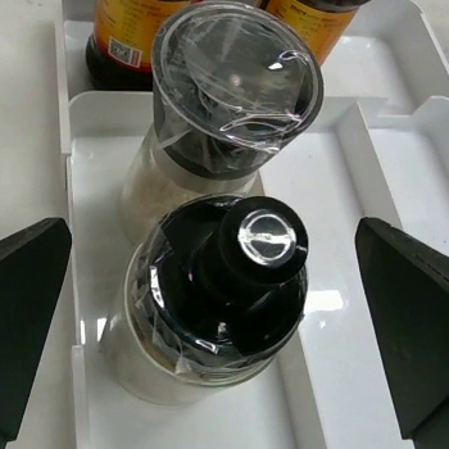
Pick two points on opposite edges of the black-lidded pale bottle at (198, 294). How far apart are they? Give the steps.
Actual span ~ 5.8 cm
Endpoints: (128, 266), (292, 332)
Span in the image = sqrt((292 - 128)**2 + (332 - 266)**2) = 177 px
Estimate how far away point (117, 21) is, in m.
0.251
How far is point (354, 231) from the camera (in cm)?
31.5
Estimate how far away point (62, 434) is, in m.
0.222
